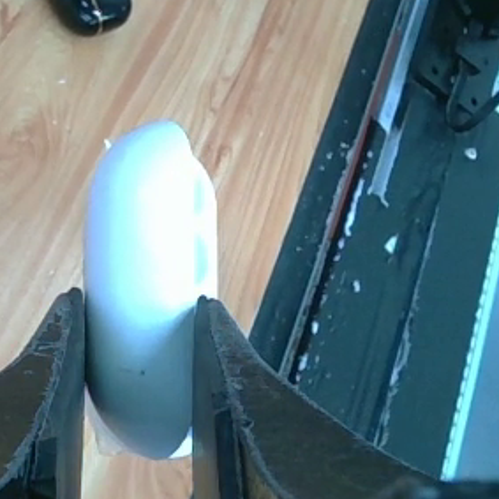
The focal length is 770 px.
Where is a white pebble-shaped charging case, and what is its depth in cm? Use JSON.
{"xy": [150, 208], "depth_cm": 13.9}
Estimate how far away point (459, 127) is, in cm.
54.6
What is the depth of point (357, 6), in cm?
53.9
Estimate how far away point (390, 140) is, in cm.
52.2
